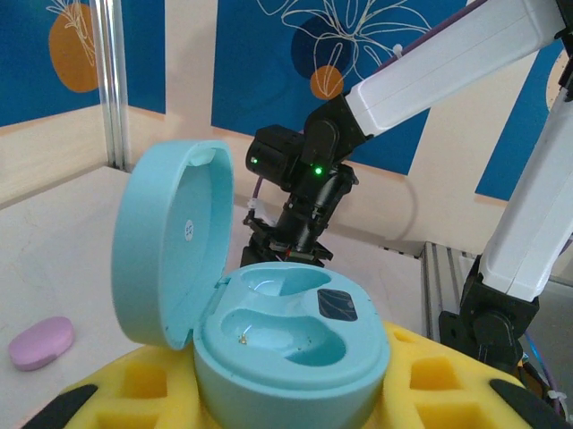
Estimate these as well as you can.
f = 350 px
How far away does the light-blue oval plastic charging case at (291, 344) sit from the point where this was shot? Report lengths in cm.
7.3 cm.
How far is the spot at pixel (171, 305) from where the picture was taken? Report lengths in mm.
70 mm.
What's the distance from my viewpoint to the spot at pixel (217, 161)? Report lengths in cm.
8.9 cm.
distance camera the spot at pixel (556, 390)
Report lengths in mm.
436 mm.
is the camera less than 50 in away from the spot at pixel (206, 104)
Yes.
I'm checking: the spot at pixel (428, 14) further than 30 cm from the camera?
Yes.
